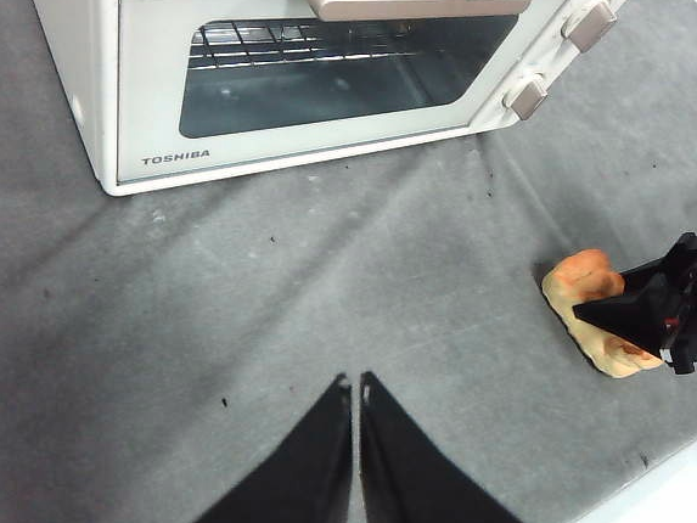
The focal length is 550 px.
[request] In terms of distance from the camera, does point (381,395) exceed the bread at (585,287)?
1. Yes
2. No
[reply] 2
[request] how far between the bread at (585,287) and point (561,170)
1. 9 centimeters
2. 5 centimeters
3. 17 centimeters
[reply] 3
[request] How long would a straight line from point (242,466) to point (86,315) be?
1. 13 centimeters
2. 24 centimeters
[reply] 1
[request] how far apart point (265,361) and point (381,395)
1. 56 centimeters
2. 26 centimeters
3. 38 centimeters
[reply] 2
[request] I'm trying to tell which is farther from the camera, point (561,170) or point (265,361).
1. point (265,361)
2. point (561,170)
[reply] 2
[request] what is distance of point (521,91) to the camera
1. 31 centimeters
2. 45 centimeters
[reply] 2
